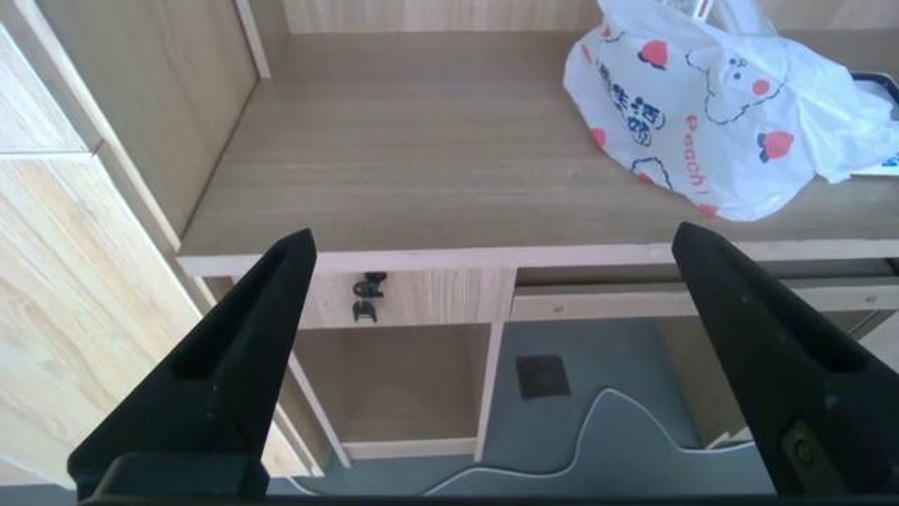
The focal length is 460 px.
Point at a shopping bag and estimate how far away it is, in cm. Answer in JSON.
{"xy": [717, 114], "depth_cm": 37.5}
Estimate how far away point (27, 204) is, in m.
0.373
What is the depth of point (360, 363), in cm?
99.1
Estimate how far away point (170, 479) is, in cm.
6.5
